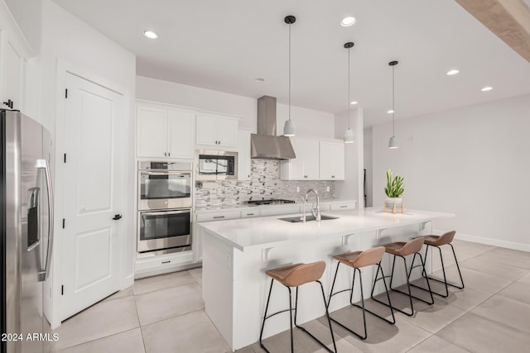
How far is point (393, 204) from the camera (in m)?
3.505
